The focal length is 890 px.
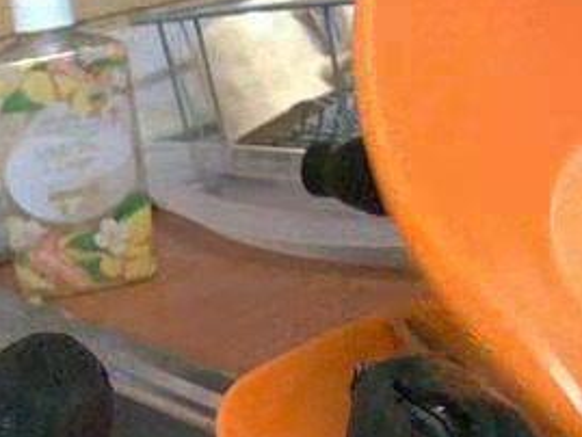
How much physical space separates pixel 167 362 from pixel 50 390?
28.6 centimetres

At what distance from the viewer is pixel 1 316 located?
0.41 meters

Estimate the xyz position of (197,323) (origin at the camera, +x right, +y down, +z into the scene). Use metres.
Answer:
(-0.044, 0.049, 0.406)

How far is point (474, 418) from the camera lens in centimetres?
8.1

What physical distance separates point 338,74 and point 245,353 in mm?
239

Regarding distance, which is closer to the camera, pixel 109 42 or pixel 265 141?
pixel 109 42

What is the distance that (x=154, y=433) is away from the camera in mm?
334

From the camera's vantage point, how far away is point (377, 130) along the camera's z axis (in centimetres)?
17.6

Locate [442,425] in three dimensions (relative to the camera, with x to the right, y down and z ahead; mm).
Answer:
(13, 19, 81)

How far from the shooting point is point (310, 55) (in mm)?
554

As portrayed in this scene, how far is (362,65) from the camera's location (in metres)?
0.18

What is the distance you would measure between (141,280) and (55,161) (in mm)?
79

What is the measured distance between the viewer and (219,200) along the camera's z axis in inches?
20.30

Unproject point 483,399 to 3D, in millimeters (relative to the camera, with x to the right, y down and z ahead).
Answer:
(18, 17, 85)

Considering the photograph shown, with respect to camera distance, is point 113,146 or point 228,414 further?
point 113,146

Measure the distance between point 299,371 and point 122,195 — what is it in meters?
0.18

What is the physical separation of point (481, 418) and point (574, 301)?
0.419ft

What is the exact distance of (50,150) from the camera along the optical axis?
16.65 inches

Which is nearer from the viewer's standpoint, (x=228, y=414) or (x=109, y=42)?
(x=228, y=414)

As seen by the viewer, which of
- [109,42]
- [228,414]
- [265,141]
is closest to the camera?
[228,414]

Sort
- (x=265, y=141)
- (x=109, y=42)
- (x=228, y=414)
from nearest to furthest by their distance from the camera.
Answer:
(x=228, y=414) → (x=109, y=42) → (x=265, y=141)

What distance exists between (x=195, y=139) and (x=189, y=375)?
27.7cm

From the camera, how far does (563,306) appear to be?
7.72 inches
